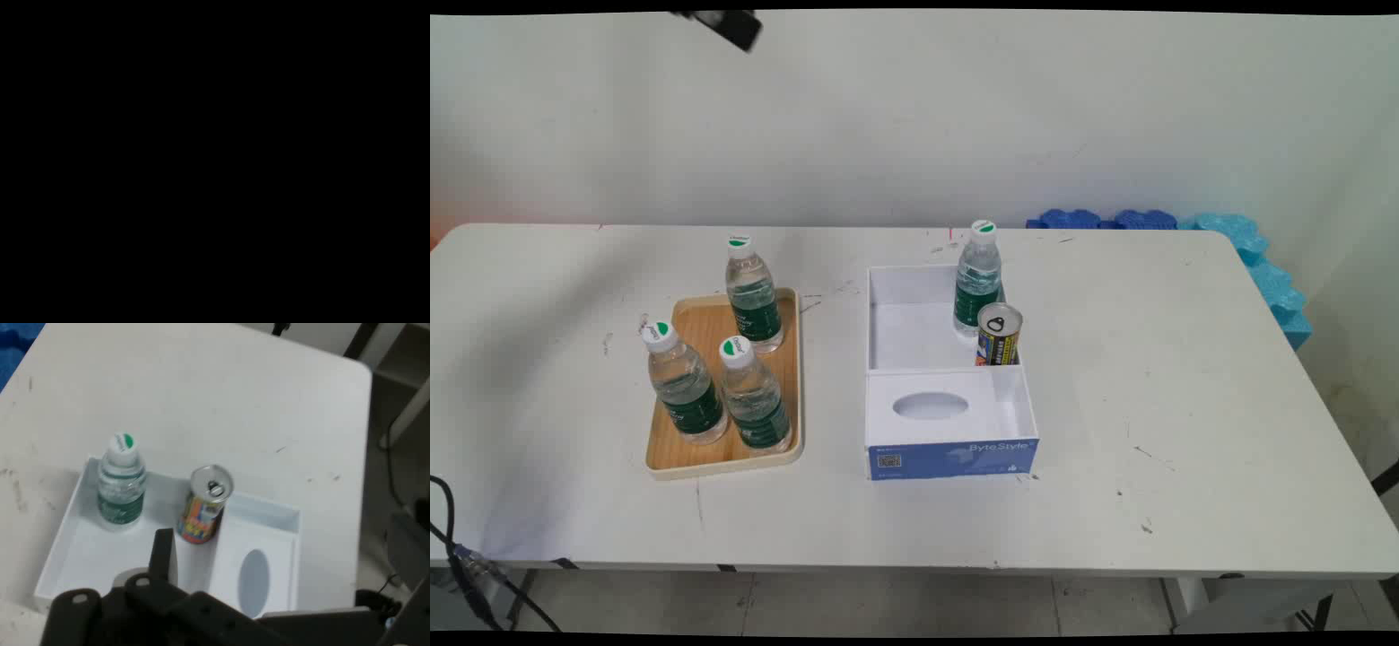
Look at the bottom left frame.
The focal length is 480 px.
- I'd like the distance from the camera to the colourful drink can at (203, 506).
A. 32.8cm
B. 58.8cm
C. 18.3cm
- B
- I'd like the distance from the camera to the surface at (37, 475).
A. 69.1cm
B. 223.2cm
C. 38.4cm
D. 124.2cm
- A
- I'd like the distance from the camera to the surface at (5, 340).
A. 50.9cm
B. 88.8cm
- B
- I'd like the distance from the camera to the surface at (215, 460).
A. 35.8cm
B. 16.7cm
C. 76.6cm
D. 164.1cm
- C
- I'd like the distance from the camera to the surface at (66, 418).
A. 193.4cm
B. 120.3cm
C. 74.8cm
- C
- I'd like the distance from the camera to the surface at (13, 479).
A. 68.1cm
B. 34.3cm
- A
